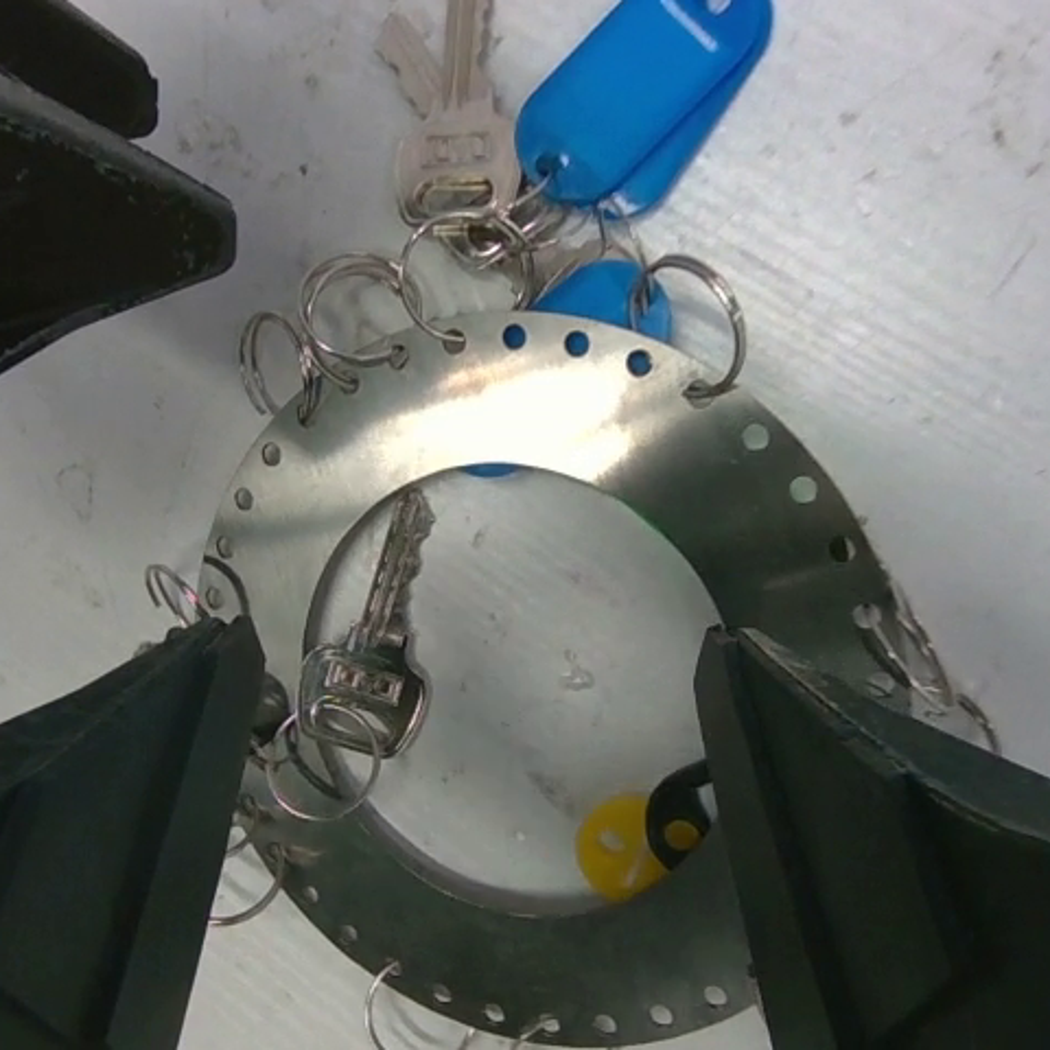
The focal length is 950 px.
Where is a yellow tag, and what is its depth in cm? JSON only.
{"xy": [620, 865], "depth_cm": 18.0}
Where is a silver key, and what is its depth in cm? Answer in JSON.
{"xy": [362, 677], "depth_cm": 19.2}
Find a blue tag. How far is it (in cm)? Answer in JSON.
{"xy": [633, 99], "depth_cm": 16.2}
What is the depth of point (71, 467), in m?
0.21
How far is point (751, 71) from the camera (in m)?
0.16
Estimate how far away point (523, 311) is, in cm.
17.1
